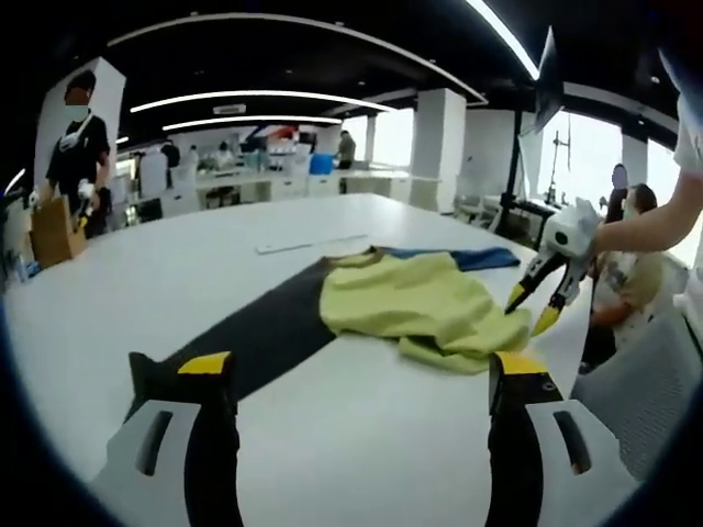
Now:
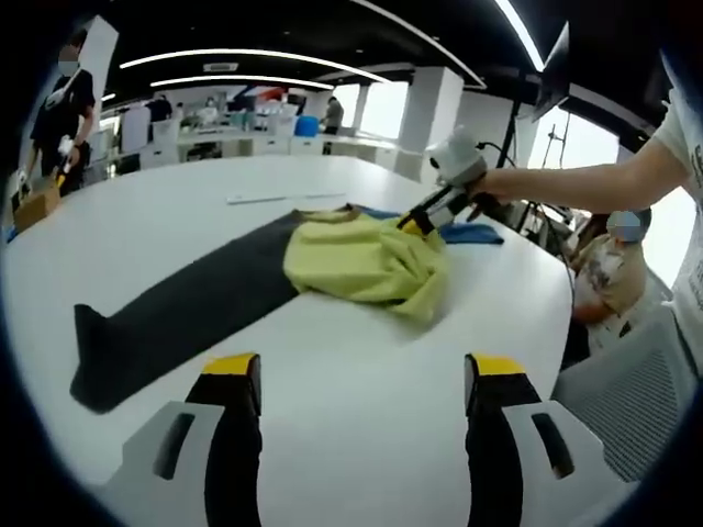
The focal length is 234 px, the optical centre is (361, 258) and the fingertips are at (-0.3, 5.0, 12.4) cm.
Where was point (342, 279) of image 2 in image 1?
[373, 319]
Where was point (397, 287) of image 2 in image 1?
[424, 323]
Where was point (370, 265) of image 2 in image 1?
[398, 303]
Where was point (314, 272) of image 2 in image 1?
[348, 316]
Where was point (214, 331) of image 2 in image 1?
[261, 374]
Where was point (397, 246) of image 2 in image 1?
[420, 282]
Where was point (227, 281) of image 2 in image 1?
[269, 330]
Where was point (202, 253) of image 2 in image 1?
[241, 304]
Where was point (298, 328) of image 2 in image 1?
[337, 367]
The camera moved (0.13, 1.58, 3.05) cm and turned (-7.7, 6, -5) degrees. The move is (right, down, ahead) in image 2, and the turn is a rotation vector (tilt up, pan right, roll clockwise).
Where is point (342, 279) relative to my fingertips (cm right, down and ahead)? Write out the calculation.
In image 1: (373, 319)
Lens distortion: small
With the camera's turn undone = (373, 319) rotated by (7.7, -6, 5) degrees = (345, 286)
Shift in y = 286 - 279 = 7 px, too small to triangulate
Depth by eye ≈ 24.8 cm
Right of the camera = (x - centre x) · depth / focal length = (342 - 361) · 24.8 / 234 = -2.0 cm
Down from the camera = (y - centre y) · depth / focal length = (279 - 258) · 24.8 / 234 = 2.2 cm
From the fingertips = (right, down, depth) - fingertips = (-2.0, 2.2, 24.8) - (-0.3, 5.0, 12.4) = (-1.7, -2.8, 12.4) cm
Between the fingers? no
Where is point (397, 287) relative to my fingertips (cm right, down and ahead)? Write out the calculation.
In image 1: (424, 323)
Lens distortion: small
With the camera's turn undone = (424, 323) rotated by (7.7, -6, 5) degrees = (393, 293)
Shift in y = 293 - 287 = 6 px, too small to triangulate
Depth by eye ≈ 24.1 cm
Right of the camera = (x - centre x) · depth / focal length = (397 - 361) · 24.1 / 234 = 3.7 cm
Down from the camera = (y - centre y) · depth / focal length = (287 - 258) · 24.1 / 234 = 3.0 cm
From the fingertips = (right, down, depth) - fingertips = (3.7, 3.0, 24.1) - (-0.3, 5.0, 12.4) = (4.0, -2.0, 11.7) cm
Between the fingers? no
